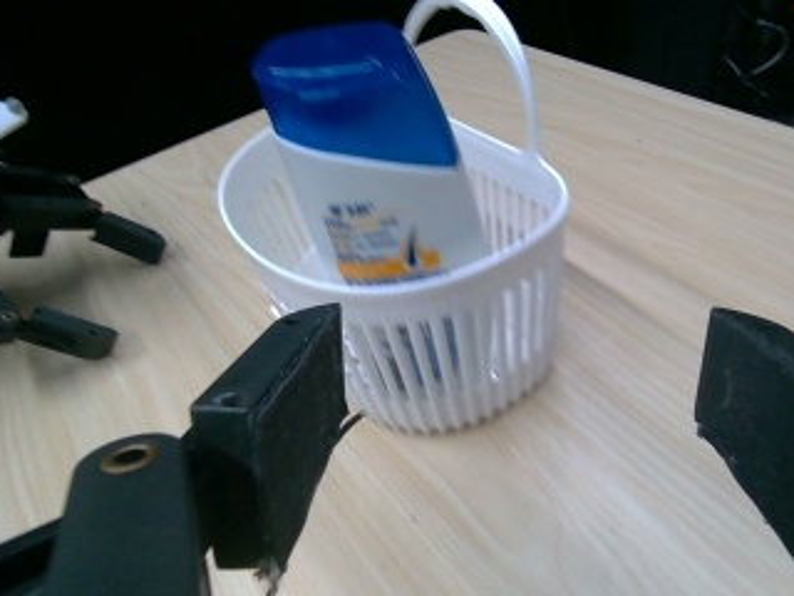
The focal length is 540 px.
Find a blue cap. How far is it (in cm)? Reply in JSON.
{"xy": [351, 98], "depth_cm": 14.6}
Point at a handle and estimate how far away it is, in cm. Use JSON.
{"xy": [499, 31], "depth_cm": 20.0}
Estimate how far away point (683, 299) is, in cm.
29.5
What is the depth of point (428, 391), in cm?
22.4
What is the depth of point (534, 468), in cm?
23.5
